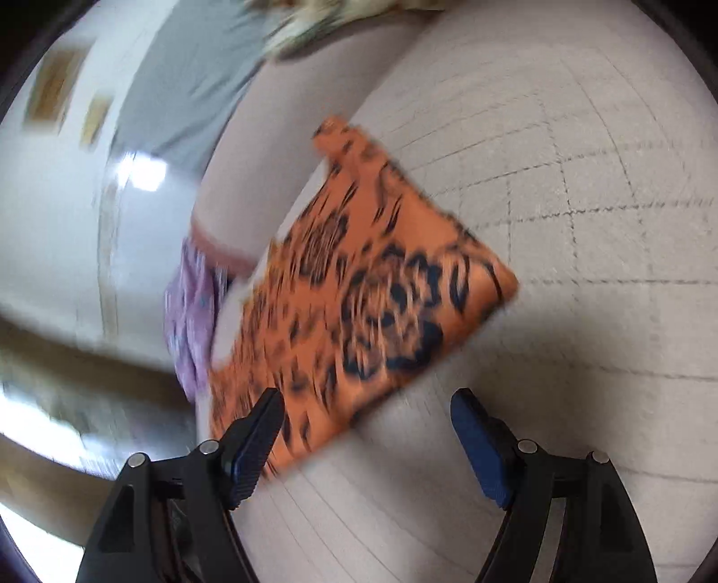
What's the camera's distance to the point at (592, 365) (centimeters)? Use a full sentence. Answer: The point at (592, 365) lies at roughly 7.5 cm from the camera.
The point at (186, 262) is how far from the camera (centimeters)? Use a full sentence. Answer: The distance between the lens and the point at (186, 262) is 65.1 cm.
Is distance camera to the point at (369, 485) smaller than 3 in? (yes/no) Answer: no
